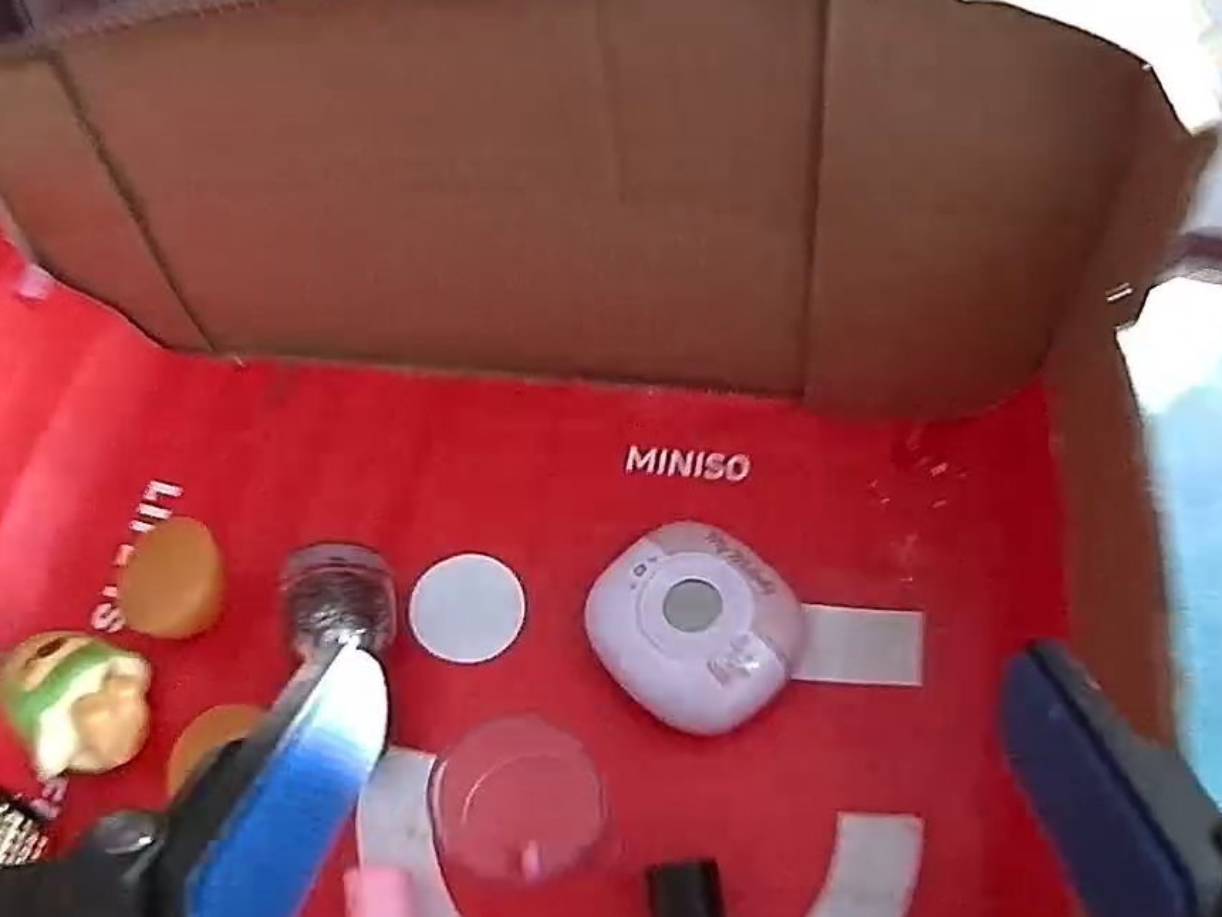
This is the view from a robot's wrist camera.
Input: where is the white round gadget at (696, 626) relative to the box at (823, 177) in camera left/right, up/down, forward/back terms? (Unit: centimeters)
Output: left: 2.9 cm, down: 10.3 cm, back: 0.0 cm
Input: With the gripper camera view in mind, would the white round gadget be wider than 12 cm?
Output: no
